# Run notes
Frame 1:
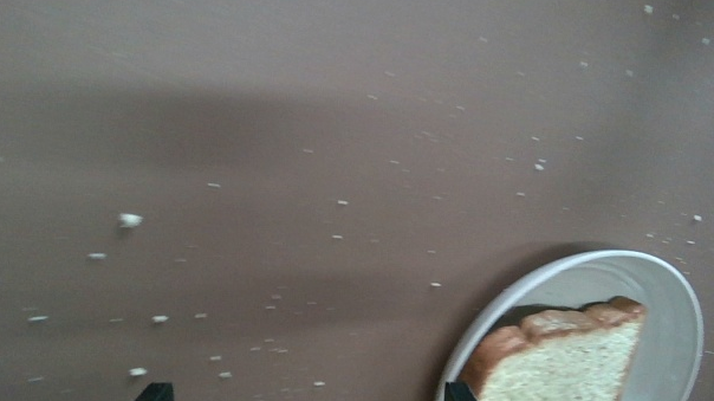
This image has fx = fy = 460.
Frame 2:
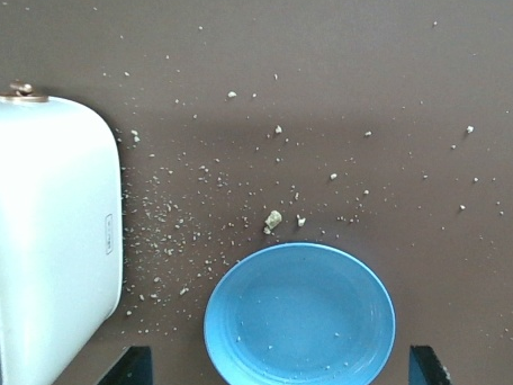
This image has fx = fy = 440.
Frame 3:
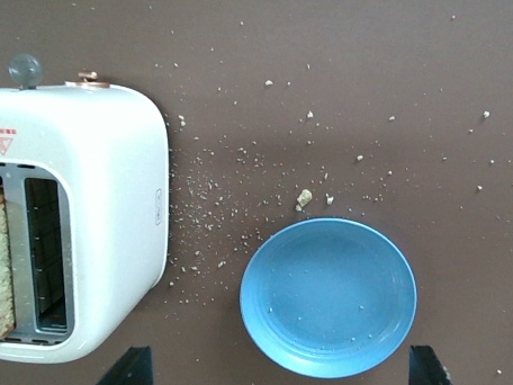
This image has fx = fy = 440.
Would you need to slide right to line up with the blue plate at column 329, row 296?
Yep.
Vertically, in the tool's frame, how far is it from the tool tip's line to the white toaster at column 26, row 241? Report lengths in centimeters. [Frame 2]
Up: 1.9 cm.
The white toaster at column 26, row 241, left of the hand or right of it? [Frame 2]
Left.
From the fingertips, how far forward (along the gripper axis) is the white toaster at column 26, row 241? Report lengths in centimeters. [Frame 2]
Approx. 11.9 cm.
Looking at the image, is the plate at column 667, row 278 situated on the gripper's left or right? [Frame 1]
Right.
